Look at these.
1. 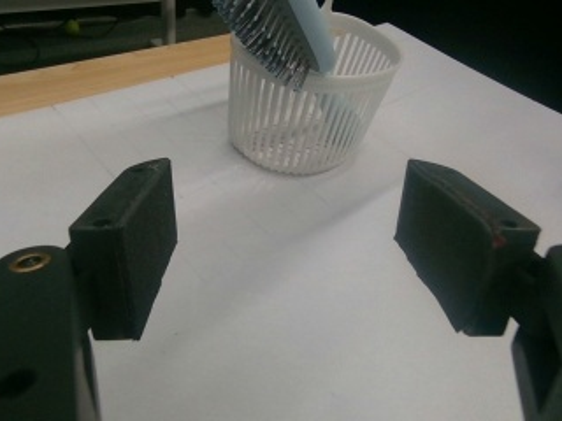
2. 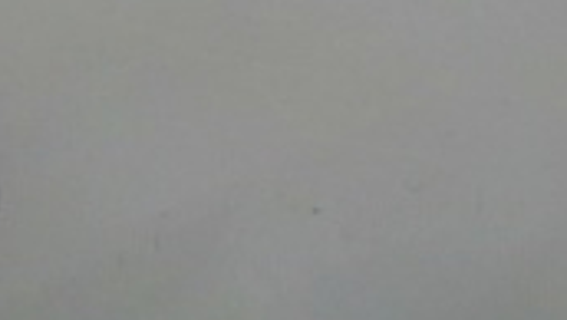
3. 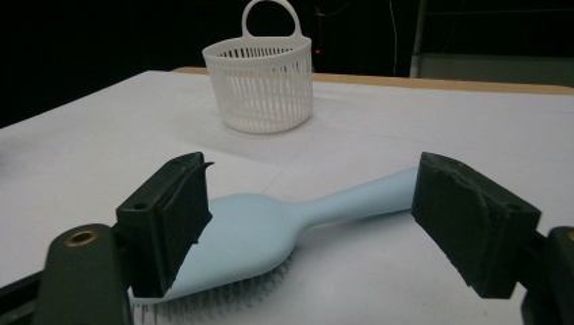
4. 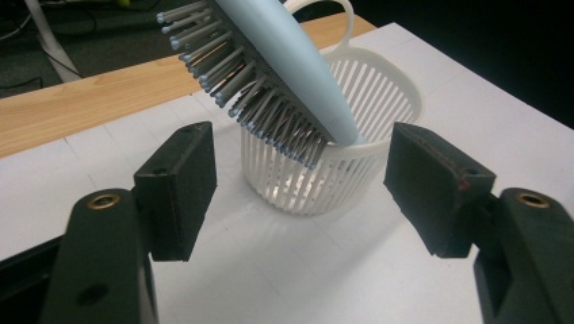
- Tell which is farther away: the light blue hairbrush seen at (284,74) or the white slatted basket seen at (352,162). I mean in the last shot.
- Of the light blue hairbrush seen at (284,74) and the white slatted basket seen at (352,162), the more distant from the viewpoint is the white slatted basket.
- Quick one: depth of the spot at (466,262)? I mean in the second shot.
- The distance between the lens and the spot at (466,262) is 176 mm.
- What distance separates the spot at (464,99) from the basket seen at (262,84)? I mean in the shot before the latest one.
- The straight-line distance between the spot at (464,99) and the basket seen at (262,84) is 261 mm.
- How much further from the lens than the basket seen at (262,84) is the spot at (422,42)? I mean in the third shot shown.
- Relative to the camera, the spot at (422,42) is deeper than the basket seen at (262,84) by 1168 mm.
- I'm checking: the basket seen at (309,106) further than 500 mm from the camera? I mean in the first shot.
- No.
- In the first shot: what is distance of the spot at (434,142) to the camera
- Looking through the camera, the spot at (434,142) is about 401 mm away.
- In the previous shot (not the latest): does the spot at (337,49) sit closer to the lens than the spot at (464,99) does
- No.
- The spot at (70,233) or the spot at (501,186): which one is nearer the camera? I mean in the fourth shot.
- Between the spot at (70,233) and the spot at (501,186), the one that comes first in depth is the spot at (70,233).
